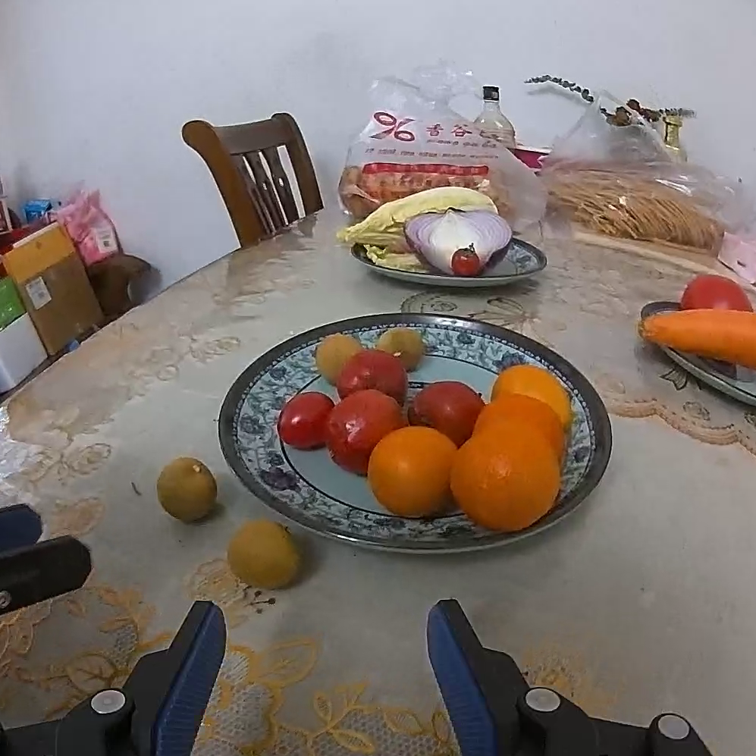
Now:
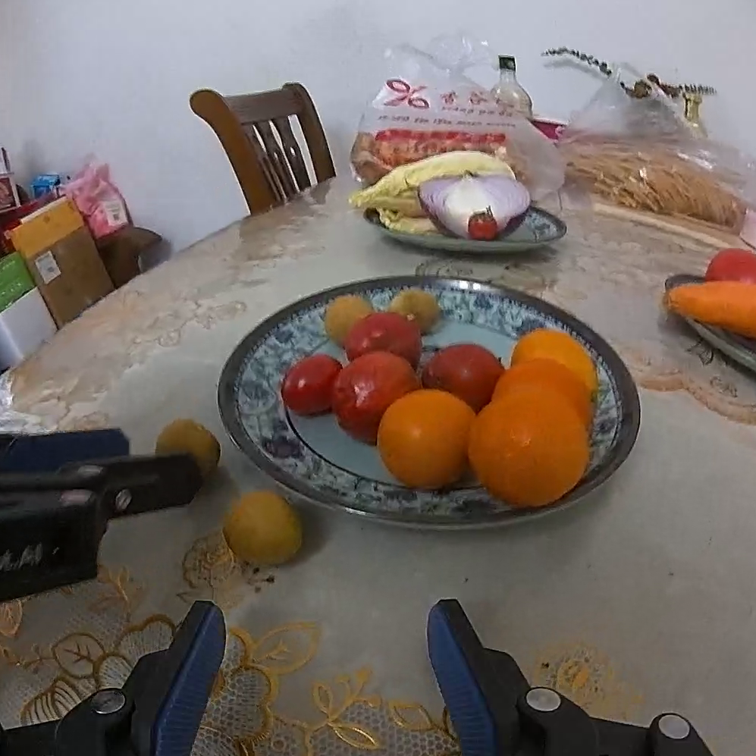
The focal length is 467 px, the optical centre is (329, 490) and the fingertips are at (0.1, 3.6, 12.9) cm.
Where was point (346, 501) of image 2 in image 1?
[339, 529]
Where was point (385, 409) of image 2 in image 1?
[375, 444]
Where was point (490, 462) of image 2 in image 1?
[471, 492]
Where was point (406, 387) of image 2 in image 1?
[393, 423]
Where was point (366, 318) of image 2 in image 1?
[356, 356]
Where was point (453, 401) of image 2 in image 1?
[437, 436]
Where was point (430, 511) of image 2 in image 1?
[417, 537]
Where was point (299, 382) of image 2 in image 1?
[293, 418]
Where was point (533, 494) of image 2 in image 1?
[510, 519]
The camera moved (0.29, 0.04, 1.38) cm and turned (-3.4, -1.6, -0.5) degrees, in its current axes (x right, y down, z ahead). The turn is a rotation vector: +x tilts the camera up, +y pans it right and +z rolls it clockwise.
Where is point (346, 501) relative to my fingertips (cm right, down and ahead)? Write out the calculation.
Same point in image 1: (339, 529)
Lens distortion: small
Corrected for the turn = (339, 529) rotated by (3.4, 1.6, 0.5) degrees = (352, 501)
Shift in x = 352 - 346 = 6 px, too small to triangulate
Estimated depth ≈ 14.1 cm
Right of the camera = (x - centre x) × depth / focal length = (346 - 329) × 14.1 / 467 = 0.5 cm
Down from the camera = (y - centre y) × depth / focal length = (501 - 490) × 14.1 / 467 = 0.3 cm
Offset = (right, down, depth) - fingertips = (0.5, 0.3, 14.1) - (0.1, 3.6, 12.9) = (0.4, -3.3, 1.2) cm
Between the fingers? no
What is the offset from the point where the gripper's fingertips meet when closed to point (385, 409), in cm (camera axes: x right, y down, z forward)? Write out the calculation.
Same point in image 1: (375, 444)
Lens distortion: small
Corrected for the turn = (375, 444) rotated by (3.4, 1.6, 0.5) degrees = (389, 416)
Shift in y = 416 - 409 = 7 px, too small to triangulate
Estimated depth ≈ 15.5 cm
Right of the camera = (x - centre x) × depth / focal length = (385 - 329) × 15.5 / 467 = 1.9 cm
Down from the camera = (y - centre y) × depth / focal length = (409 - 490) × 15.5 / 467 = -2.7 cm
Offset = (right, down, depth) - fingertips = (1.9, -2.7, 15.5) - (0.1, 3.6, 12.9) = (1.8, -6.3, 2.6) cm
Between the fingers? no
